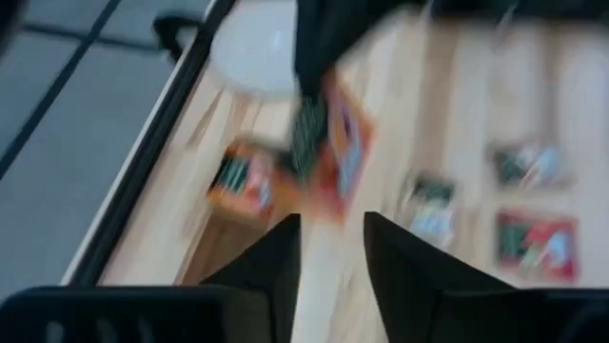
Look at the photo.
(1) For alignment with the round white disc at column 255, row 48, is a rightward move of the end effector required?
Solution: no
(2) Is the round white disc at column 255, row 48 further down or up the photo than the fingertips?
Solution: up
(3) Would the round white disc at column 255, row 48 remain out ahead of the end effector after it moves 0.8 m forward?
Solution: no
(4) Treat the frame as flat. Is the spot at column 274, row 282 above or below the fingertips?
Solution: below
